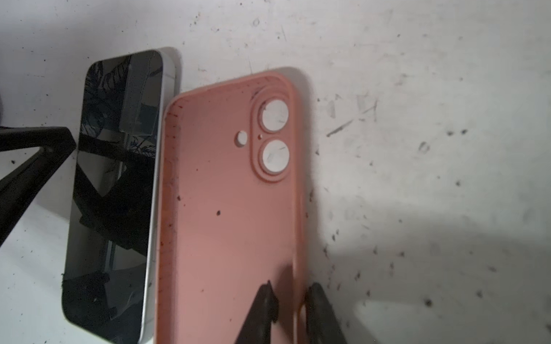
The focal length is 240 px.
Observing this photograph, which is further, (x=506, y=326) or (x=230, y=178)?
(x=230, y=178)

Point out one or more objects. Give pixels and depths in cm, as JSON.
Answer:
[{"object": "pink phone case", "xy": [224, 225], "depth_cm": 11.6}, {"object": "white tabletop", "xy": [470, 131], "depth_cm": 7.9}]

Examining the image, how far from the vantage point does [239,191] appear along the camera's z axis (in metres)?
0.11

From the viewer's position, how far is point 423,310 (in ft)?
0.27

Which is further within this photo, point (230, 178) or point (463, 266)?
point (230, 178)

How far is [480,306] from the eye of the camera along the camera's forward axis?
0.08m

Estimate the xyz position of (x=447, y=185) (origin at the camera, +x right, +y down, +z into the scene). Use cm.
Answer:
(6.0, 0.4, 8.2)

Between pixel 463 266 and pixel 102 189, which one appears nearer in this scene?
pixel 463 266

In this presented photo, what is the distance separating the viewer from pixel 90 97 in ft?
0.51

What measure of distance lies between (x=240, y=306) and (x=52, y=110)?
7.85 inches

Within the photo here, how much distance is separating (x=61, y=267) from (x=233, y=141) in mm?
152

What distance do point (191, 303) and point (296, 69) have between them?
11.4 centimetres

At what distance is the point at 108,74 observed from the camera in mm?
149

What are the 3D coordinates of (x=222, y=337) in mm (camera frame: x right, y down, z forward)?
(-23, 68, 115)

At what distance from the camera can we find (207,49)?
130 mm

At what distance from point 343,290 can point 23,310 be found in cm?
22.9

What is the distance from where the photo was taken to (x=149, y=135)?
0.431 ft

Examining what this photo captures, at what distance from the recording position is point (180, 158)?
0.13 meters
